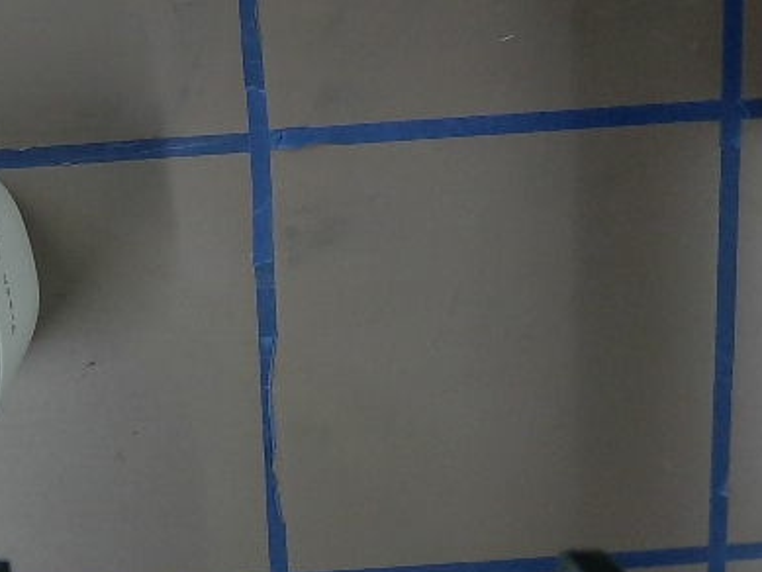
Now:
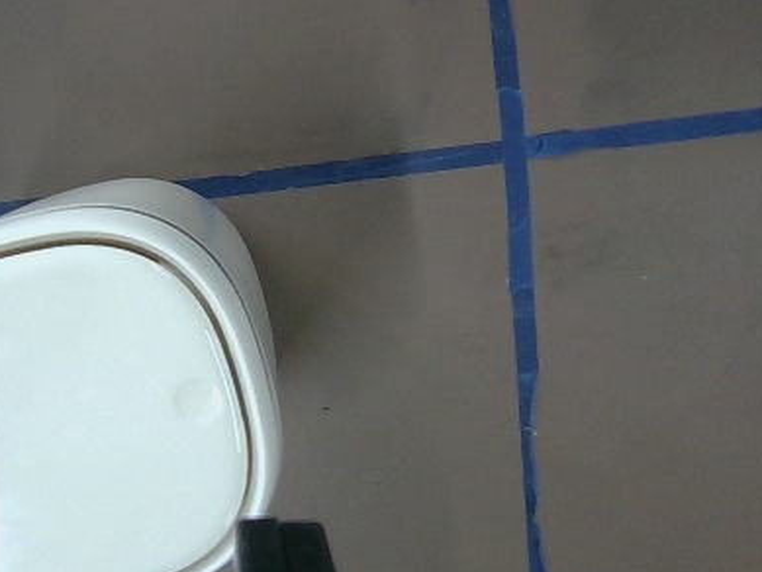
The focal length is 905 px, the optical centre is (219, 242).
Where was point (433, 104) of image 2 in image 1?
[191, 97]
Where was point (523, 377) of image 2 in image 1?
[264, 341]
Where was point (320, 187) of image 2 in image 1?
[91, 163]
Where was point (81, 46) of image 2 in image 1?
out of view
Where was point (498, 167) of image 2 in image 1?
[245, 155]
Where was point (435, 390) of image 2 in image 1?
[188, 350]
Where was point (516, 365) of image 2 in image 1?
[258, 330]
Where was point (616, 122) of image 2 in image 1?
[344, 122]
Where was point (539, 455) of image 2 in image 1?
[277, 411]
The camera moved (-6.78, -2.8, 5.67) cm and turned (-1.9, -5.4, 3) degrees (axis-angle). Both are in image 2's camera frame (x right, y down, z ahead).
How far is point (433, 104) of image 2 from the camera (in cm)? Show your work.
Same point in image 1: (191, 97)
Lens distortion: small
With the camera's turn undone = (191, 97) rotated by (1.9, 5.4, -3) degrees = (268, 65)
Shift in x = 268 - 433 = -165 px
Pixels from centre = 268 - 219 = 49 px
Depth = (focal length × move right - pixels from centre × move ahead) / shift = (905 × (-6.78) - 49 × 5.67) / (-165) = (-6135.9 - 277.83) / (-165) = -6413.73 / (-165) = 38.9 cm
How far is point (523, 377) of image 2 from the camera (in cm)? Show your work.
Same point in image 1: (264, 341)
Lens distortion: small
With the camera's turn undone = (264, 341) rotated by (1.9, 5.4, -3) degrees = (354, 307)
Shift in x = 354 - 523 = -169 px
Pixels from centre = 354 - 219 = 135 px
Depth = (focal length × move right - pixels from centre × move ahead) / shift = (905 × (-6.78) - 135 × 5.67) / (-169) = (-6135.9 - 765.45) / (-169) = -6901.35 / (-169) = 40.8 cm
